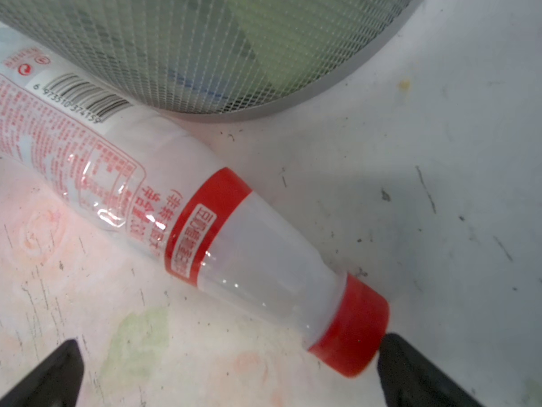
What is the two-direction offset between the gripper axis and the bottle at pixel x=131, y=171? You'd move 33 millimeters left and 41 millimeters up.
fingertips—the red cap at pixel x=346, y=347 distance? 40 millimeters, roughly.
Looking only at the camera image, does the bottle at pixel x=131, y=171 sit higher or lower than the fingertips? In the camera image, the bottle at pixel x=131, y=171 appears higher than the fingertips.
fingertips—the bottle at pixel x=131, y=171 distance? 64 millimeters, roughly.
